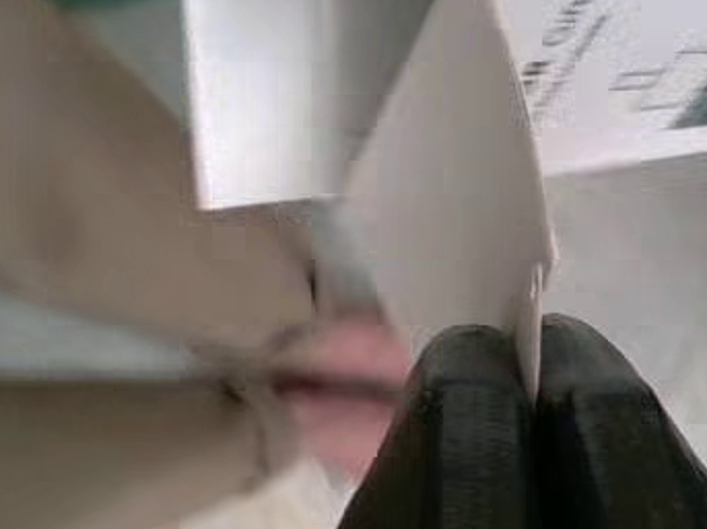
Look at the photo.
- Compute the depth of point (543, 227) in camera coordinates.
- Around 87 millimeters.
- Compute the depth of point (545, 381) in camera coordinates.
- Around 75 millimeters.
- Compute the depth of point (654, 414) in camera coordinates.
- Around 68 millimeters.
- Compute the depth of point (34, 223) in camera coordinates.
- Around 318 millimeters.
